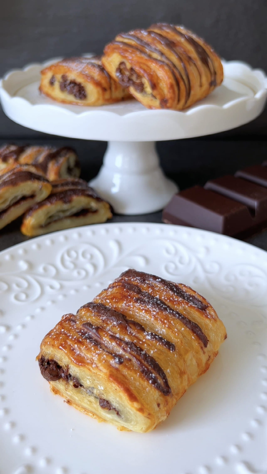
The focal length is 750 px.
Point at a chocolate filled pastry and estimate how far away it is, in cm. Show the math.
Location: (132, 350)
Endpoints: (51, 387), (214, 312)
Apparent size = √((214 - 51)² + (387 - 312)²) = 179 px
Physical size ≈ 9.0 cm
Distance = focal length · physical size / apparent size = 750 · 9.0 / 179 = 37.7 cm
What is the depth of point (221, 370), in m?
0.395
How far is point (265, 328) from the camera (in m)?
0.420
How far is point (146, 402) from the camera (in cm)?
35.7
